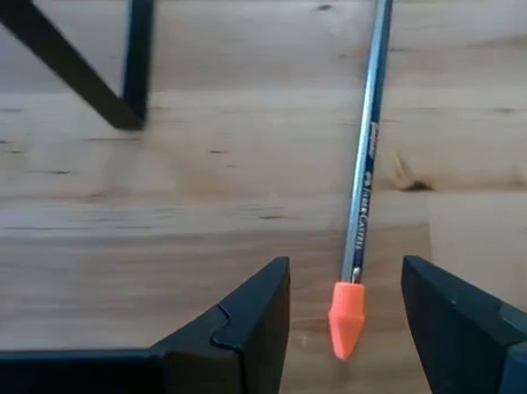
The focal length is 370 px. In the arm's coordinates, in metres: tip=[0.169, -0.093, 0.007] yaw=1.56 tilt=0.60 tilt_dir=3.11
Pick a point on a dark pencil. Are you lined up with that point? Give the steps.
Dark pencil: at (365, 184)
Where the gripper would land, going straight down: (343, 276)
Error right in the picture ≈ 0.009 m
Error up in the picture ≈ 0.035 m
Picture right, in the arm's axes = (cos(yaw), sin(yaw)) = (cos(1.56), sin(1.56)) = (0.011, 1.000)
Picture up, in the arm's axes = (-sin(yaw), cos(yaw)) = (-1.000, 0.011)
Move = error right × picture right + error up × picture up = 0.009 × (0.011, 1.000) + 0.035 × (-1.000, 0.011) = (-0.035, 0.009) m
Goal = tip + move = (0.169, -0.093) + (-0.035, 0.009) = (0.134, -0.084) m
Length of the move = √((-0.035)² + 0.009²) = 0.036 m
Lined up (within 0.02 m)? 0.036 ≥ 0.02, so no
